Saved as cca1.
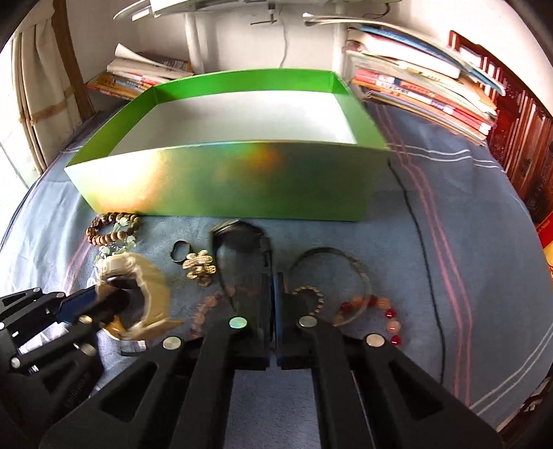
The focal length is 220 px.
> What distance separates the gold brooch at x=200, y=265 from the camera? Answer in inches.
5.6 in.
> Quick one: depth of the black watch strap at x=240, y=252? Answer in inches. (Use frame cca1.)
Its depth is about 6.0 in.
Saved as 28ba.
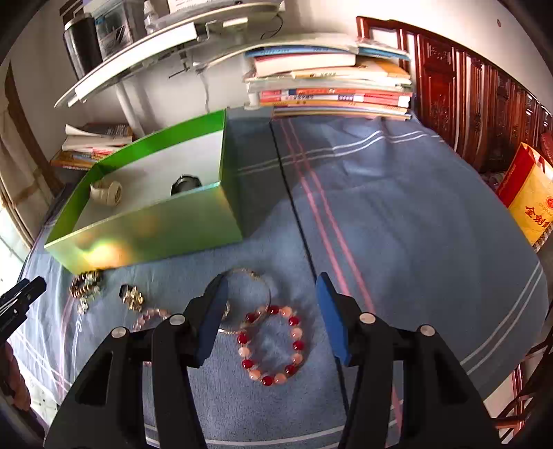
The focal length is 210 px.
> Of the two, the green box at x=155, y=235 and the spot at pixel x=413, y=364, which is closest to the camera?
Going with the spot at pixel x=413, y=364.
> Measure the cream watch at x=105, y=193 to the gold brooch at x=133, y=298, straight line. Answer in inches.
approx 7.7 in
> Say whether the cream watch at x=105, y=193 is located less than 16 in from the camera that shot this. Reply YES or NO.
YES
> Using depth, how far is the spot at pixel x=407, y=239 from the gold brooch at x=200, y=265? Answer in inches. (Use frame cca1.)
Roughly 6.5 in in a straight line.
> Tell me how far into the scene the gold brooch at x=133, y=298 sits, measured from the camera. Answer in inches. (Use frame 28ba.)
I'd estimate 6.6 in.
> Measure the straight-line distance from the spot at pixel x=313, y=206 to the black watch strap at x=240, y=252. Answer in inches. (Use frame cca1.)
About 2.5 in, straight-line.
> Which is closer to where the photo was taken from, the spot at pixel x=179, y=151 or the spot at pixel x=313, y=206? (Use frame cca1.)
The spot at pixel x=179, y=151, I think.
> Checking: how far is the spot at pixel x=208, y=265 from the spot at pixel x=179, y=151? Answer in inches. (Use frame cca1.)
They're about 3.1 in apart.
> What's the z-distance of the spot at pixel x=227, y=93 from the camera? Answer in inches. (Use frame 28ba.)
Roughly 19.9 in from the viewpoint.
